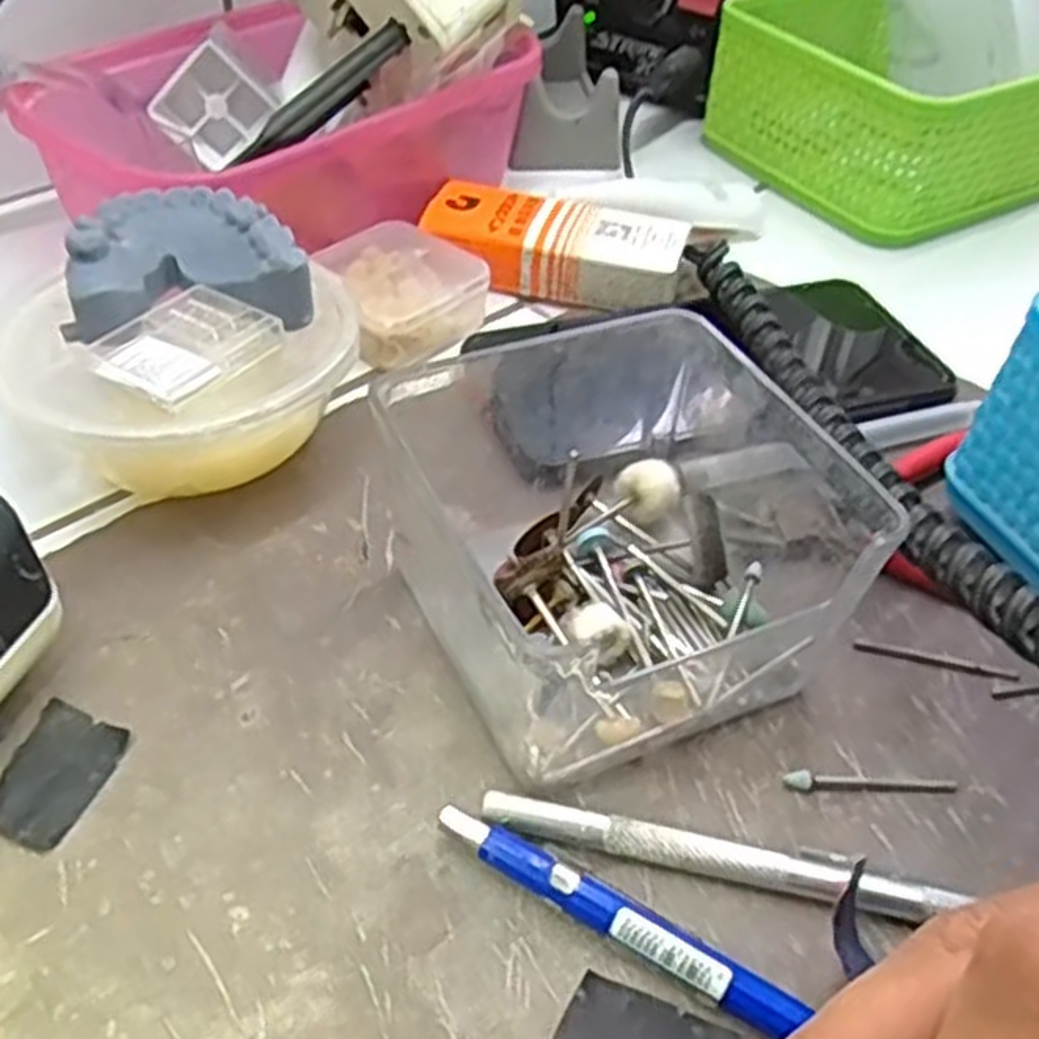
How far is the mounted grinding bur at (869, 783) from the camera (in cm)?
25.1
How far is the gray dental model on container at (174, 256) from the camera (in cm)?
30.8
